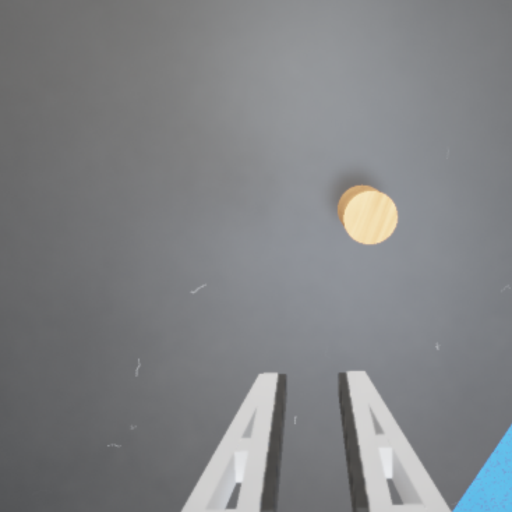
In the gripper's frame, what is the left/right and up/down move toward the cylinder located at (367,214)? No need to be exact.
Answer:
Right 25 mm, then up 29 mm.
How much more forward travel do the fingers need to be level with the cylinder located at (367,214)? No need to be exact.
Answer:
82 mm.
How long is a straight line from the fingertips to point (147,431)? No need to be exact.
Answer:
158 mm.
